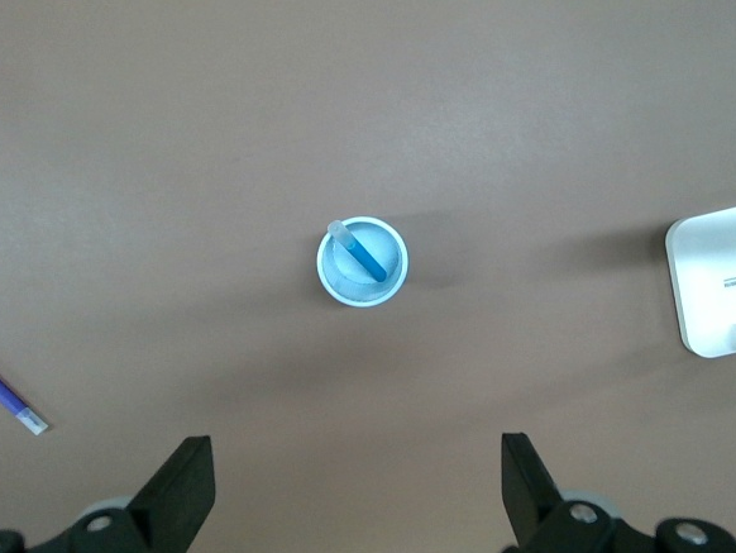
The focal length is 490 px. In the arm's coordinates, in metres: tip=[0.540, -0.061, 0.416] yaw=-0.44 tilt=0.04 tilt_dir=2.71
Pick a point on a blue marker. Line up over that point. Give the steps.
Blue marker: pixel (338, 229)
Going straight down, the gripper lands at: (390, 283)
Error right in the image ≈ -0.048 m
Error up in the image ≈ 0.058 m
Image right, in the arm's axes = (cos(yaw), sin(yaw)) = (cos(-0.44), sin(-0.44)) = (0.905, -0.426)
Image up, in the arm's axes = (-sin(yaw), cos(yaw)) = (0.426, 0.905)
Move = error right * image right + error up * image up = -0.048 * (0.905, -0.426) + 0.058 * (0.426, 0.905) = (-0.019, 0.073) m
New position = tip + move = (0.540, -0.061) + (-0.019, 0.073) = (0.521, 0.012) m
Length of the move = sqrt((-0.019)^2 + 0.073^2) = 0.075 m
Lined up before moving (within 0.02 m)? 0.075 >= 0.02, so no
